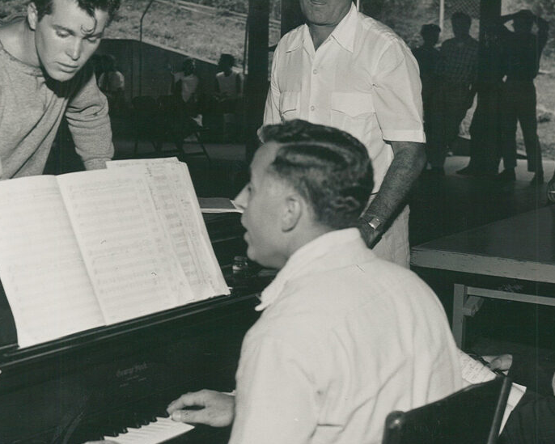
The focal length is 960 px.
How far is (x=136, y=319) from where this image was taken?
2.17 metres

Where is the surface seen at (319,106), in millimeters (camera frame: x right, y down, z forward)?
(145, -403, 3361)

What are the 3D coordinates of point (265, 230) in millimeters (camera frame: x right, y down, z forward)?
(-20, 14, 1681)

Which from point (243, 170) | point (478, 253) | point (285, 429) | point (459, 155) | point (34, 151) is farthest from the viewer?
point (459, 155)

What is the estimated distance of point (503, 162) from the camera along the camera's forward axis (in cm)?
1309

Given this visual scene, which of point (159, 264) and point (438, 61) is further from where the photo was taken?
point (438, 61)

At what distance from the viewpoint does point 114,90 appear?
10044mm

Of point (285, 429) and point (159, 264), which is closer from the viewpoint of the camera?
point (285, 429)

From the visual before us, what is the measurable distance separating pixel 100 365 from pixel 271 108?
1666 millimetres

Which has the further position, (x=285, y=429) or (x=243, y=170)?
(x=243, y=170)

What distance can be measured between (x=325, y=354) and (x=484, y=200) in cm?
878

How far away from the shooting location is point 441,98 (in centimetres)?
1206

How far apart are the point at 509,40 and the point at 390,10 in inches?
100

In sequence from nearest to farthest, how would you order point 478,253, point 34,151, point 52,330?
point 52,330, point 34,151, point 478,253

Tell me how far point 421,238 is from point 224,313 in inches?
219

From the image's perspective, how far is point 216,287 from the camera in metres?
2.39

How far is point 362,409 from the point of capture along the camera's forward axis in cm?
154

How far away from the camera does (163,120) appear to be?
414 inches

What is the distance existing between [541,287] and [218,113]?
5.55 meters

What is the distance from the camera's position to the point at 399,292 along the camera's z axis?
1.61 metres

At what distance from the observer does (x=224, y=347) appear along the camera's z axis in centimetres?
247

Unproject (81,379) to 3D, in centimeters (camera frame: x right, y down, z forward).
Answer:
(-42, 34, 206)

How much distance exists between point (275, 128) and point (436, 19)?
12346 mm
